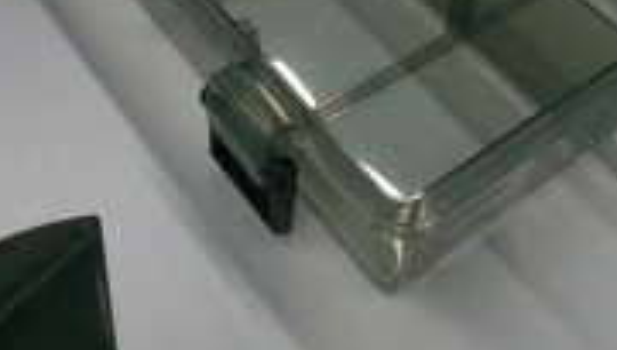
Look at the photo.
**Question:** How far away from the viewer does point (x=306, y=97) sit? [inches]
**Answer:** Looks like 7.5 inches.

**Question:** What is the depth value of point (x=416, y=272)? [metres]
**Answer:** Point (x=416, y=272) sits about 0.159 metres away.

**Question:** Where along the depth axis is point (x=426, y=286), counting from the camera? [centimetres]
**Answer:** I'd estimate 16.1 centimetres.

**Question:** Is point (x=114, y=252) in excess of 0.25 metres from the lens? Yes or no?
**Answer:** No

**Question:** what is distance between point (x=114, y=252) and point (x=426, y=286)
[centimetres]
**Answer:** I get 6.9 centimetres.

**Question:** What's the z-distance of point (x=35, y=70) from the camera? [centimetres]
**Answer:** Its depth is about 19.6 centimetres.

